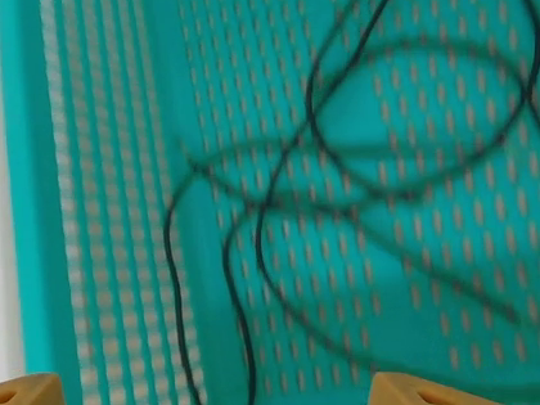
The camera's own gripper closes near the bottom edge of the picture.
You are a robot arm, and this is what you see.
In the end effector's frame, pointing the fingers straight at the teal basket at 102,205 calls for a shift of 5.5 cm to the left and 3.2 cm down.
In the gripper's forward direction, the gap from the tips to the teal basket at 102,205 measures 14.8 cm.
